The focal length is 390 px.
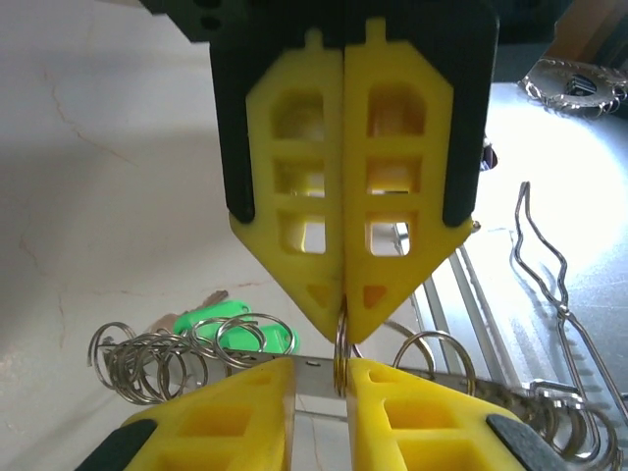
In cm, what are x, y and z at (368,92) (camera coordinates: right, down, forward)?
(1.0, -2.6, 6.9)

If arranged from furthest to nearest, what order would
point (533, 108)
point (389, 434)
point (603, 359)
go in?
point (533, 108) → point (603, 359) → point (389, 434)

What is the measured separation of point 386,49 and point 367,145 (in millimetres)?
17

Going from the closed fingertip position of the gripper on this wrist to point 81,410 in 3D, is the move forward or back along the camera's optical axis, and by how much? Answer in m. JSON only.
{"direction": "forward", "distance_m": 0.098}

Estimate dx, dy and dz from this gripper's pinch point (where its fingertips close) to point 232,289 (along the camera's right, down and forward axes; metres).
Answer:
(-0.056, 0.001, 0.161)

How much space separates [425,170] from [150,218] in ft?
0.825

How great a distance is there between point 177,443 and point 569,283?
34.7 cm

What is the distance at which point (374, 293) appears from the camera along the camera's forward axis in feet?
0.267

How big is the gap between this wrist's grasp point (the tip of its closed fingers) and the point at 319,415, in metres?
0.136

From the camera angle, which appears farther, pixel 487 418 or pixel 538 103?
pixel 538 103

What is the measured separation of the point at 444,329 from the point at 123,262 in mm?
222

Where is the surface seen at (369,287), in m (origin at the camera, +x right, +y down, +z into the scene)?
(0.011, 0.011, 0.081)

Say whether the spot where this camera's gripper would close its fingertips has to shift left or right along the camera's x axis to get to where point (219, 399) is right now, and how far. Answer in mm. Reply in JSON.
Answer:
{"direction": "left", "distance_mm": 19}

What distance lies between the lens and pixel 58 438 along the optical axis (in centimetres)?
18.2

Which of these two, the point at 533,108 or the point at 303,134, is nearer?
the point at 303,134

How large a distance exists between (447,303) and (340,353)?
21.8 cm

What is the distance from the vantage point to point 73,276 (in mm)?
239

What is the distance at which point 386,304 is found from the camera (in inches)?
3.19

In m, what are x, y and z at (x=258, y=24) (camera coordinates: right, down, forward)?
(-0.010, -0.038, 0.069)

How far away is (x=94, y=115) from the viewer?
34.5cm

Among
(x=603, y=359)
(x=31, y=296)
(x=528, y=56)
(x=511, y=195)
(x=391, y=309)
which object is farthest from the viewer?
(x=511, y=195)

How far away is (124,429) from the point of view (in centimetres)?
6.4

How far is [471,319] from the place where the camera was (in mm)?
277

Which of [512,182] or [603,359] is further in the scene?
[512,182]

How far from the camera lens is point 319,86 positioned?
0.231ft

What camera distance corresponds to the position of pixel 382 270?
0.258 feet

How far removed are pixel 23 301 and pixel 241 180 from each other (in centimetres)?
21.7
